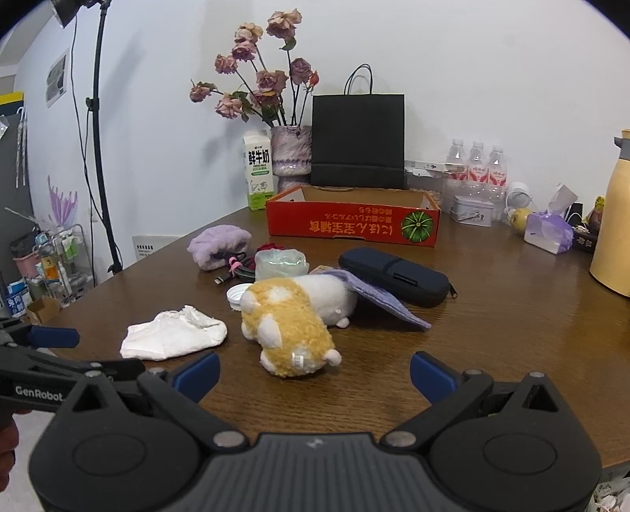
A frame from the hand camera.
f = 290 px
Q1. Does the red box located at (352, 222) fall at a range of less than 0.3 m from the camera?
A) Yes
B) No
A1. B

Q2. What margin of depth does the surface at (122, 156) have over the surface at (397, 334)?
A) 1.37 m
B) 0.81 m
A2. B

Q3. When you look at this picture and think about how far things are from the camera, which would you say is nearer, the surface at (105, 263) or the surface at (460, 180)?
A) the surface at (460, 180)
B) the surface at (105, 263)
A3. A

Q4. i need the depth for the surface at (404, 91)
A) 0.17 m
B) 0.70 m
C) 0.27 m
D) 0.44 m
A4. B

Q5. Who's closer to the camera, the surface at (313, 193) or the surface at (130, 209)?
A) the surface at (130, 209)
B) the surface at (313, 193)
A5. B

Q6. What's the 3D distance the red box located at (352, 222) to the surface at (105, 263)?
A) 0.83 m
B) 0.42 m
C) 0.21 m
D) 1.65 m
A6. D

